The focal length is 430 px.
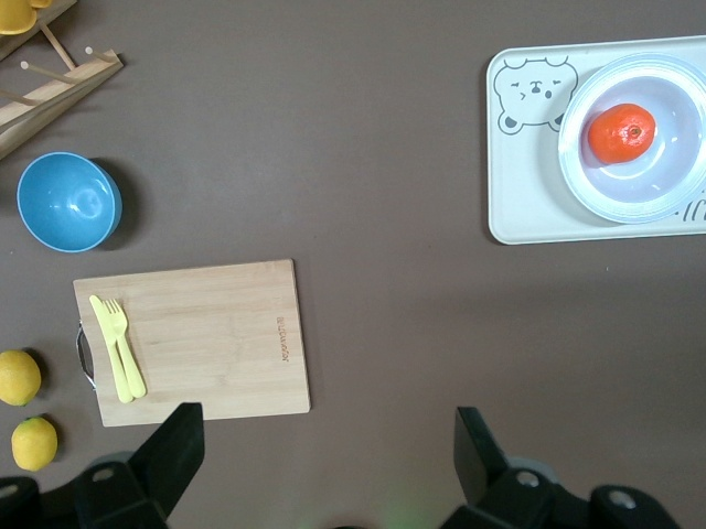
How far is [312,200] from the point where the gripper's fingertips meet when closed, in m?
0.486

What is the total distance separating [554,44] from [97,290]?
0.741 metres

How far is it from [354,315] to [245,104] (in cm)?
34.2

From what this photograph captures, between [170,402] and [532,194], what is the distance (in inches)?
24.67

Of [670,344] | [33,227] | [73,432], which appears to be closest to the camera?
[33,227]

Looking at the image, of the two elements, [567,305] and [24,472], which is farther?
[24,472]

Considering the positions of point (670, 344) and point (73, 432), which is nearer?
point (670, 344)

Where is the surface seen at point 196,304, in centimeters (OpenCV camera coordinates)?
(-23.7, 5.3, 63.3)

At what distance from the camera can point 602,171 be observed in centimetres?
60.3

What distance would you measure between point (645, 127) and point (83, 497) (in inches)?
26.31

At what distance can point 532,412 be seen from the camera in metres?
0.664

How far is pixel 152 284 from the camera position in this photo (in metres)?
0.630

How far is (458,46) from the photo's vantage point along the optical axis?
0.583 m

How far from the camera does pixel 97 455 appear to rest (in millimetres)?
688

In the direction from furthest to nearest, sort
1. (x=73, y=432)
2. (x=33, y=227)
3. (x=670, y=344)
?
(x=73, y=432) → (x=670, y=344) → (x=33, y=227)

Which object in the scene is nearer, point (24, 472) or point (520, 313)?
point (520, 313)

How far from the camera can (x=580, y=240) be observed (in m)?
0.621

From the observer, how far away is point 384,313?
644 mm

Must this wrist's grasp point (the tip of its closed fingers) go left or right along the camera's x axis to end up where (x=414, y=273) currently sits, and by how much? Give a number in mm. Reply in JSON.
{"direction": "right", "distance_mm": 96}

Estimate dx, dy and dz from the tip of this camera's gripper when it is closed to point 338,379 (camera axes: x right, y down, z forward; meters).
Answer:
(-0.018, 0.108, 0.497)

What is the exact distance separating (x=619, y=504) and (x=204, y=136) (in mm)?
630

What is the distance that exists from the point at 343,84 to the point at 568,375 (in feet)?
1.792

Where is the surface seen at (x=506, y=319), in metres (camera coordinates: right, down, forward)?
(0.226, 0.075, 0.641)

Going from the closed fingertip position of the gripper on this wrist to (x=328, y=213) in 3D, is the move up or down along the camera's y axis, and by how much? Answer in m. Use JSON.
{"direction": "up", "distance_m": 0.144}

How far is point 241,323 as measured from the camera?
2.088 feet

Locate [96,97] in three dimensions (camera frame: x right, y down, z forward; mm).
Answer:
(-369, -244, 601)

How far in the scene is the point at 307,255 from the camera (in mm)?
631
